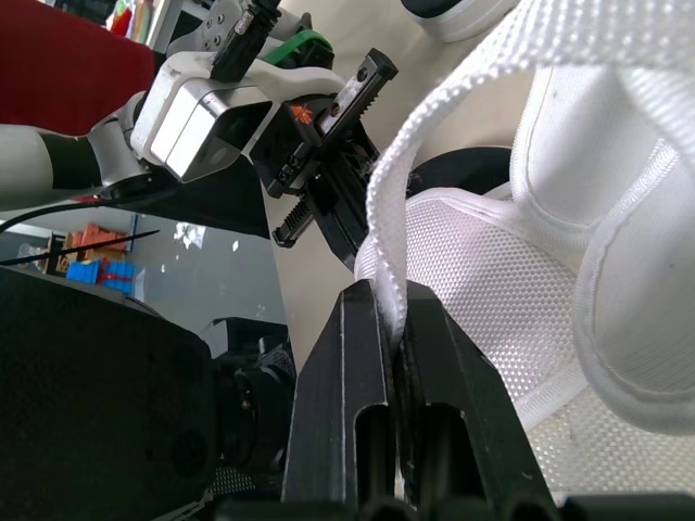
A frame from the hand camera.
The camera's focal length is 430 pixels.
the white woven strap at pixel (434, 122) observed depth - 6.5 cm
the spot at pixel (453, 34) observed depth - 21.8 cm
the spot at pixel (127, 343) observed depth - 29.2 cm
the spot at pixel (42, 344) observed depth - 24.8 cm
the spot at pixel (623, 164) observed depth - 12.6 cm
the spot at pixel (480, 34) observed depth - 21.5 cm
